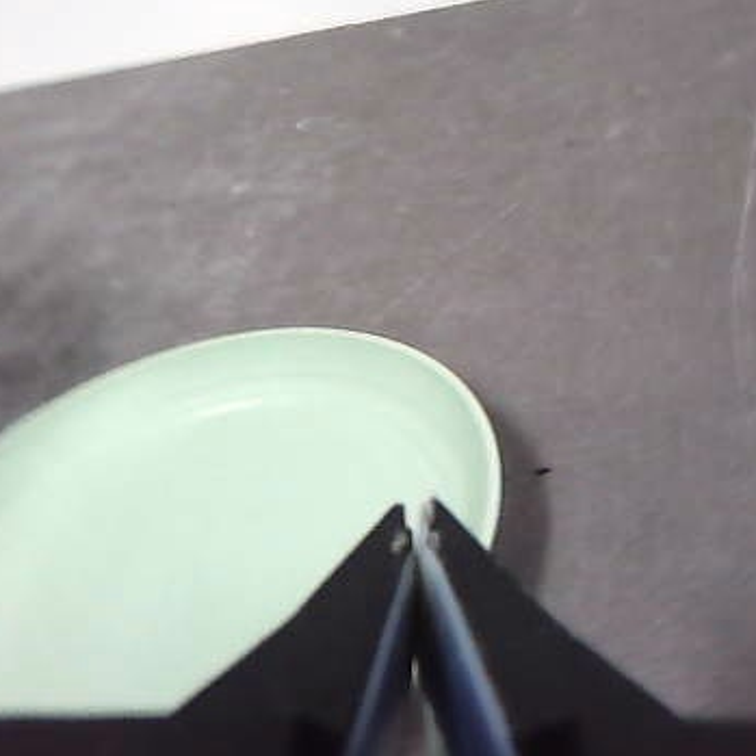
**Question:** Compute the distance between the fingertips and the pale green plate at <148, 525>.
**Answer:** About 8.5 inches.

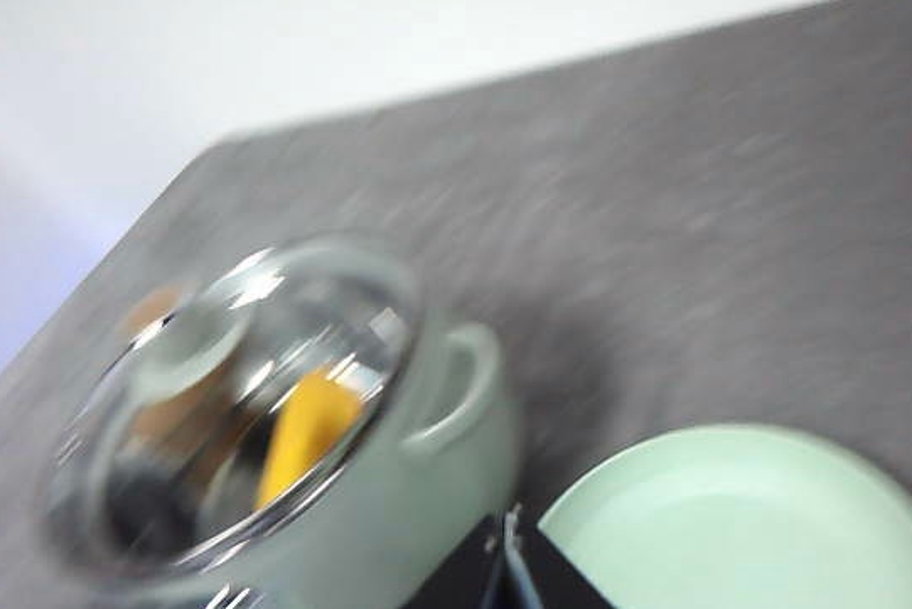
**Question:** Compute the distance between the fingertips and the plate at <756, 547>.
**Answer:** About 10.7 inches.

